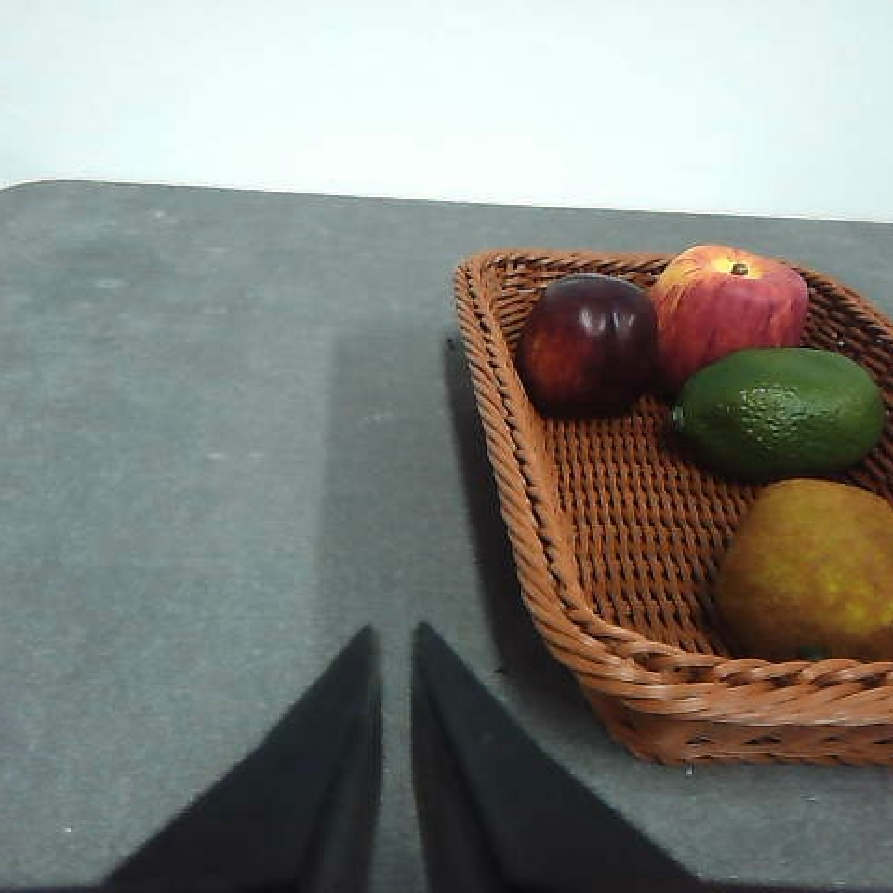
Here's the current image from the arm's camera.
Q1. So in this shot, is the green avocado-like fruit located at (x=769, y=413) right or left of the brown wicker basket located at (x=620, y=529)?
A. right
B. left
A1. A.

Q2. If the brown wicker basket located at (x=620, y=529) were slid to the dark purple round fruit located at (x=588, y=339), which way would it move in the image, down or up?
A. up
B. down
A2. A.

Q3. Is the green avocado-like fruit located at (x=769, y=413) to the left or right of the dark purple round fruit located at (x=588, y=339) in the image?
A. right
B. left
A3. A.

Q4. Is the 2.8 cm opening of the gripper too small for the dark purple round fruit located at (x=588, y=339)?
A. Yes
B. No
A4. A.

